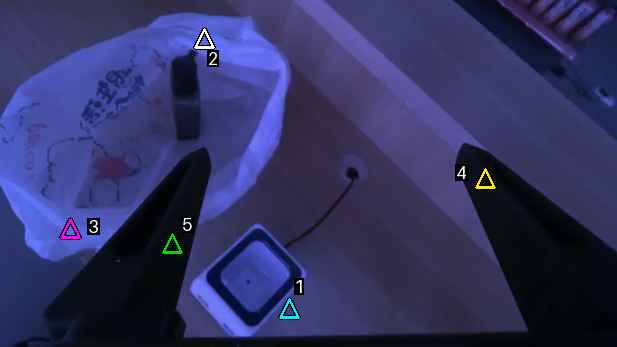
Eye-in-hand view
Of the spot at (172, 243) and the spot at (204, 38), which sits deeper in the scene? The spot at (204, 38).
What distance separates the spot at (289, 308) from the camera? 43.6cm.
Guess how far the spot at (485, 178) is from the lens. 10.4cm.
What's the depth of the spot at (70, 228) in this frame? 27.7cm.
